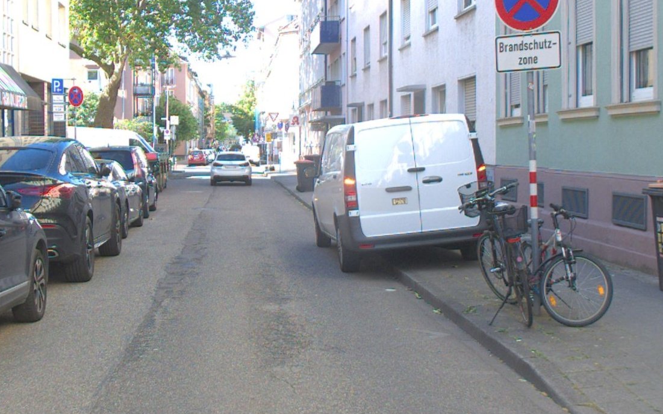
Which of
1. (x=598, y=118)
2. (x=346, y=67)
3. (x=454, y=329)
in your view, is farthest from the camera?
(x=346, y=67)

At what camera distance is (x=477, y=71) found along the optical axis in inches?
791

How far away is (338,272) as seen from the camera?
1251 centimetres

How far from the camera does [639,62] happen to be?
1218cm

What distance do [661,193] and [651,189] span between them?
0.16 meters

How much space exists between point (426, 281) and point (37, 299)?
15.0 ft

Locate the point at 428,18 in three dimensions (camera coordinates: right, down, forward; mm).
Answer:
(2494, -4634, 25221)

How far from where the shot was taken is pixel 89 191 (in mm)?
10980

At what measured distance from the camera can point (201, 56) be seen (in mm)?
69270

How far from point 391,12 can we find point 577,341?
918 inches

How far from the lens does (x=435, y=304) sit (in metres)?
10.2

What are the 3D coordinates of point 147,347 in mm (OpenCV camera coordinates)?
(-1439, 1049, 7566)

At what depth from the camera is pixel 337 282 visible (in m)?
11.8

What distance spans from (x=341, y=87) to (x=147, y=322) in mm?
35959

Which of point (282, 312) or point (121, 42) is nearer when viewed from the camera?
point (282, 312)

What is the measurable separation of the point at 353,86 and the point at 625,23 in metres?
28.2

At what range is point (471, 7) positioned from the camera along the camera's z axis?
66.6 ft

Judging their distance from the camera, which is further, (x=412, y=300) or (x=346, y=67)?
(x=346, y=67)

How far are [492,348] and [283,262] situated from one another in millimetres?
5889

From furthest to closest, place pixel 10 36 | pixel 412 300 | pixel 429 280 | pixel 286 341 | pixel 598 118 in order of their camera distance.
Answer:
pixel 10 36 → pixel 598 118 → pixel 429 280 → pixel 412 300 → pixel 286 341

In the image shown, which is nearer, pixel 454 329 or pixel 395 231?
pixel 454 329

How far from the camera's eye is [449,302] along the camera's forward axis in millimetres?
9824

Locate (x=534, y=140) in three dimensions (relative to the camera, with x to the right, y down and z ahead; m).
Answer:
(3.36, -1.06, 16.51)
